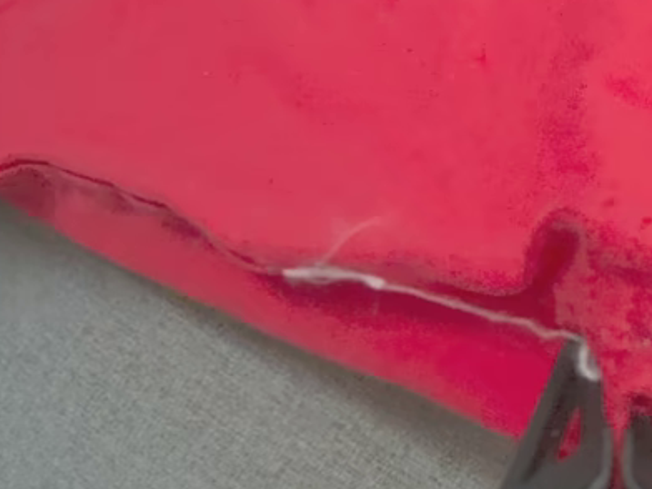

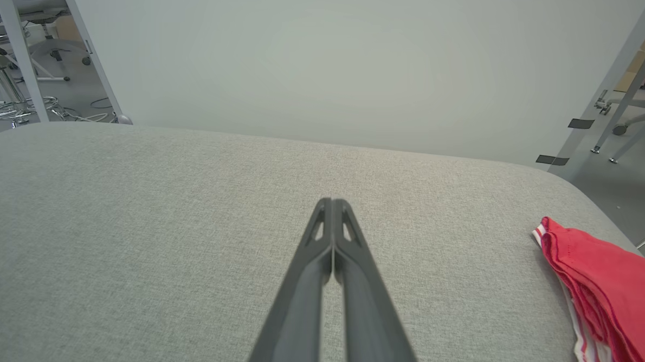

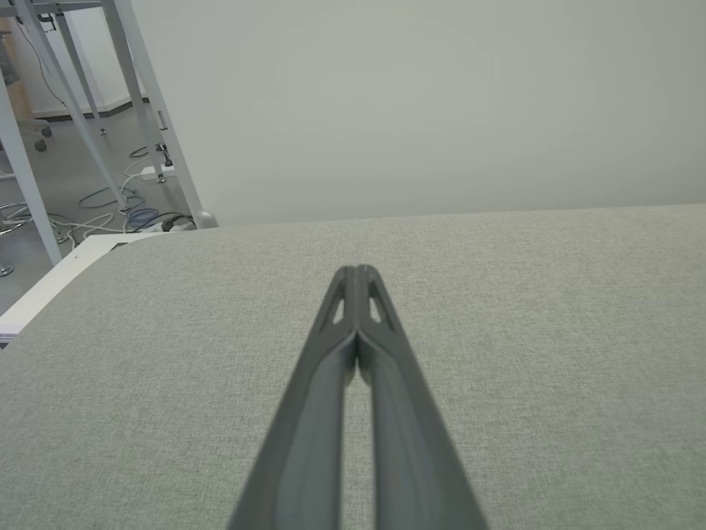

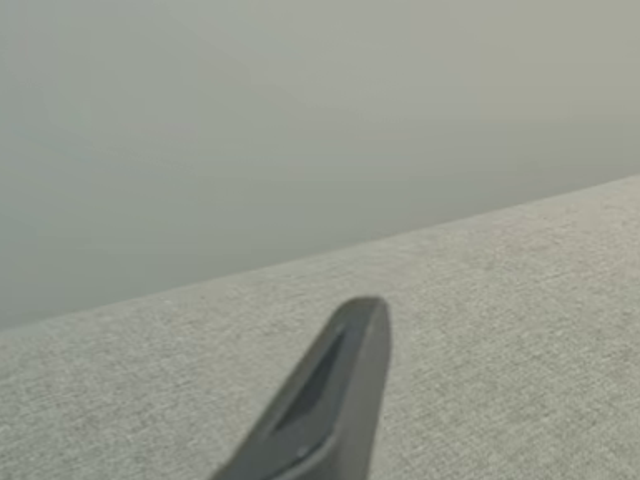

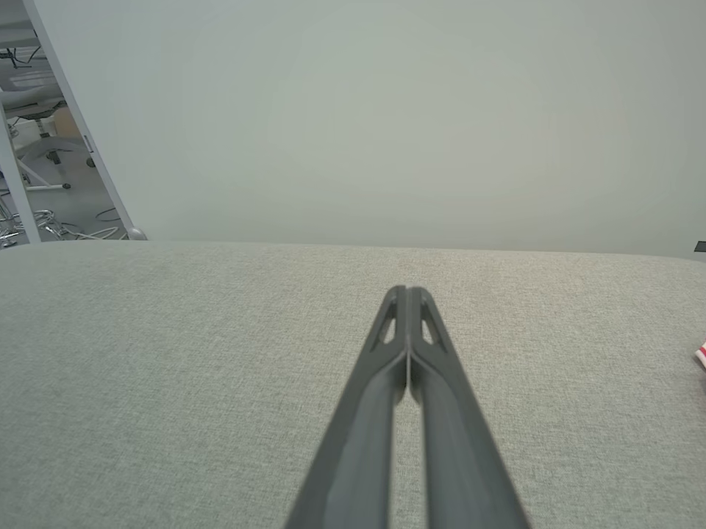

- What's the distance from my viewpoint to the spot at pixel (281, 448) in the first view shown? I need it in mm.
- Approximately 240 millimeters.
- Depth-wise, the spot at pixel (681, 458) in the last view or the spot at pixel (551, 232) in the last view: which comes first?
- Going with the spot at pixel (681, 458) in the last view.
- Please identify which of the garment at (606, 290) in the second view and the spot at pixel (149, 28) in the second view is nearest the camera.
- The garment at (606, 290) in the second view is closer.
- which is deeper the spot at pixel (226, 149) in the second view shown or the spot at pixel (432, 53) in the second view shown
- It would be the spot at pixel (432, 53) in the second view shown.
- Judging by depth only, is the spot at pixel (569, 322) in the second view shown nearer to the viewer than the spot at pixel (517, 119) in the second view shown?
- yes
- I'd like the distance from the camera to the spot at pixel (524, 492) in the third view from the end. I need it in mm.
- Close to 207 millimeters.
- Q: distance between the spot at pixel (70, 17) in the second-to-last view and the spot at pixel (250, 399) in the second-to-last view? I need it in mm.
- It's about 306 millimeters.
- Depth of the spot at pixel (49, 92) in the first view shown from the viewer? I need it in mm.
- Looks like 353 millimeters.
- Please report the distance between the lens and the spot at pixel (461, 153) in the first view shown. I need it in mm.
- Estimated at 243 millimeters.
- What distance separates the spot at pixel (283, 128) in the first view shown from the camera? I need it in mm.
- 285 millimeters, roughly.
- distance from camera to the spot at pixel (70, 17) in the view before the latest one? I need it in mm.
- Depth: 486 millimeters.
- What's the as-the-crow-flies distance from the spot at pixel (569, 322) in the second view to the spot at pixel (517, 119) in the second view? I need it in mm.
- Roughly 478 millimeters.
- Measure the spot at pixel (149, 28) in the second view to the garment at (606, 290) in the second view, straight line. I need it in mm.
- About 890 millimeters, straight-line.
